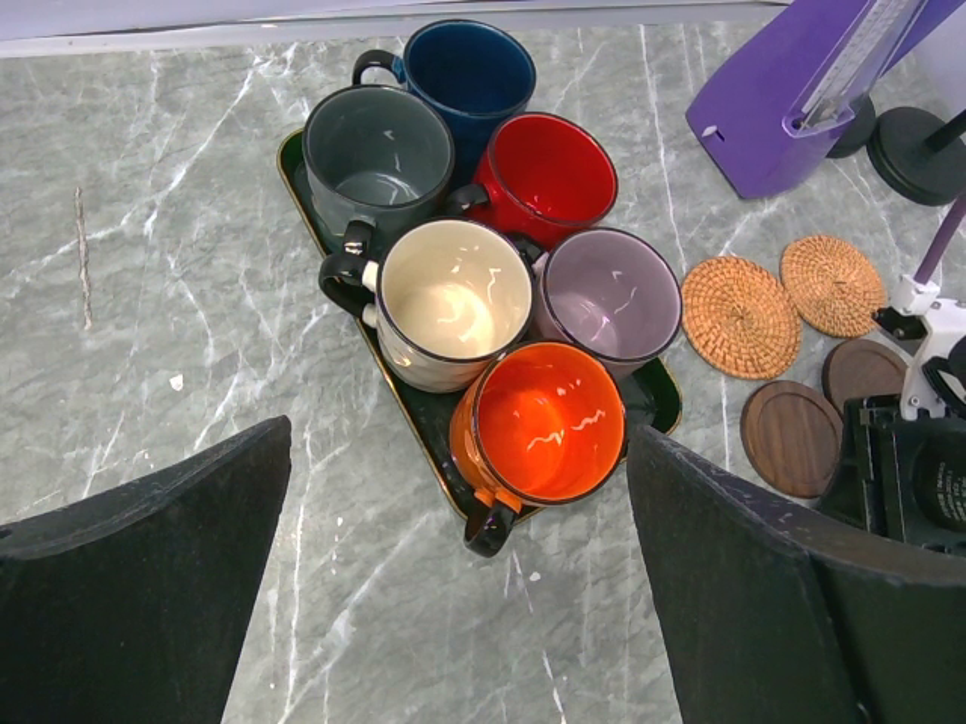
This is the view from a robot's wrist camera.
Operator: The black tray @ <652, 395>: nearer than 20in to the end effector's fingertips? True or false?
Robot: true
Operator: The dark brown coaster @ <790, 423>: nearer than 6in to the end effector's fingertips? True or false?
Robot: false
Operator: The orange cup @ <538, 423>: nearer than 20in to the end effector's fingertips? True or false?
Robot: true
